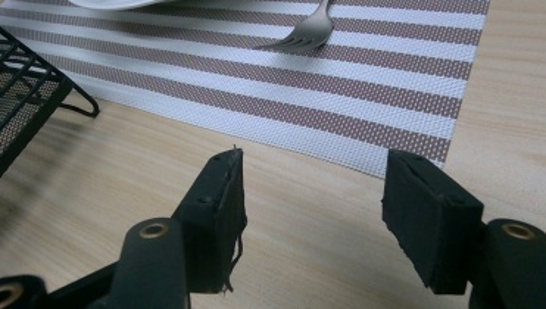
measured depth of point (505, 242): 2 in
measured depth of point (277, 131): 6 in
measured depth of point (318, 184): 6 in
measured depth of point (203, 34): 9 in
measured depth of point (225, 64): 8 in
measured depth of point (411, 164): 3 in
